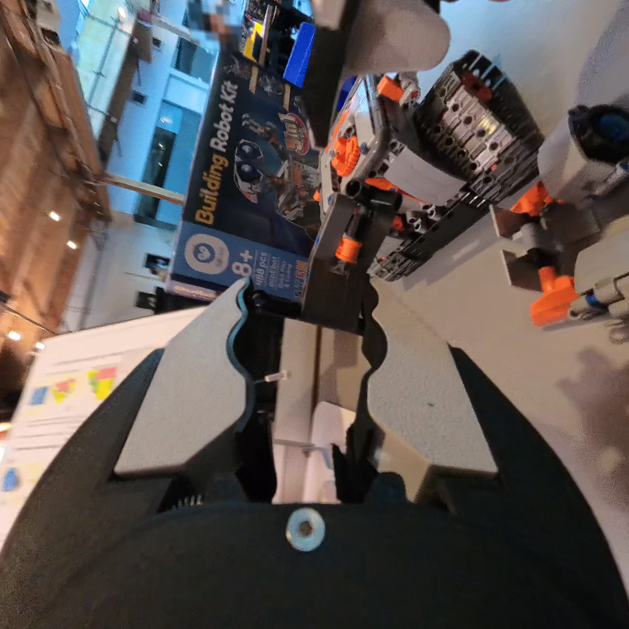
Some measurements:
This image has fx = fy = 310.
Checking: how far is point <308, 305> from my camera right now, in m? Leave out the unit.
0.124
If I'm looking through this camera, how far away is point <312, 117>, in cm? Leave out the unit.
13.7
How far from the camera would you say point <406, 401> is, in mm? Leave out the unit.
76
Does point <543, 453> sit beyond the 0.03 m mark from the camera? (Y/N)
Y
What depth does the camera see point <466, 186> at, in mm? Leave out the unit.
226
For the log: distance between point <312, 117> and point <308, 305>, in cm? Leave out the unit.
8.4
